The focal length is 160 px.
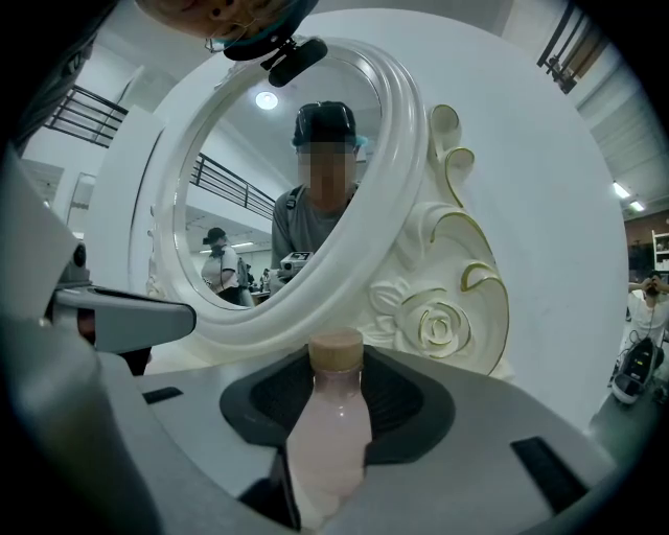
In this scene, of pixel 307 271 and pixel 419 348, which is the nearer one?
pixel 419 348

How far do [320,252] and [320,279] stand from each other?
24 millimetres

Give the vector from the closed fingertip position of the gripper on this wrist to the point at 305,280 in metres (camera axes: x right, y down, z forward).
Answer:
(-0.020, -0.041, 0.030)

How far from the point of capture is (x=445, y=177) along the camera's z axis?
0.385 ft

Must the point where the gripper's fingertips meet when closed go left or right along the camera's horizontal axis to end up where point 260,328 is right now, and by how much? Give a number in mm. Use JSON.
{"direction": "left", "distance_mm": 72}

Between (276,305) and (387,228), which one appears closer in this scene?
(387,228)

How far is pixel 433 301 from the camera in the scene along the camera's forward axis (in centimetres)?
11.1

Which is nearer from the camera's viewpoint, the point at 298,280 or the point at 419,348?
the point at 419,348

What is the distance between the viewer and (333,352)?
0.295 feet

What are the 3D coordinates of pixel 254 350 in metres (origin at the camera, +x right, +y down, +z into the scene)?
(-0.091, 0.093, 0.152)

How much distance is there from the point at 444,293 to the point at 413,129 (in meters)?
0.160

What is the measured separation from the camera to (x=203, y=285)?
23.4cm

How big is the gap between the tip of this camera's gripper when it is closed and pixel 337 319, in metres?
0.032

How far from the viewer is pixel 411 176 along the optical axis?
4.70 inches

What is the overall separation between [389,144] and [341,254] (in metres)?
0.119

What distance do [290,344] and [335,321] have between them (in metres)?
0.053

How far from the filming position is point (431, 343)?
0.328 ft

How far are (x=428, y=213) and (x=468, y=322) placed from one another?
95 millimetres

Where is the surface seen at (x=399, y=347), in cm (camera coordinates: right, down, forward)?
(5.4, 6.8, 12.0)

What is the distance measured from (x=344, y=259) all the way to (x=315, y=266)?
2.7cm

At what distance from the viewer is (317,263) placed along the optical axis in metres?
0.135

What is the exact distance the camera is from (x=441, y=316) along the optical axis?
0.103 metres

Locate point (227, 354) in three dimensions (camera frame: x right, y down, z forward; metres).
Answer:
(-0.141, 0.113, 0.164)

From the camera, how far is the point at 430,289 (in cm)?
11.5
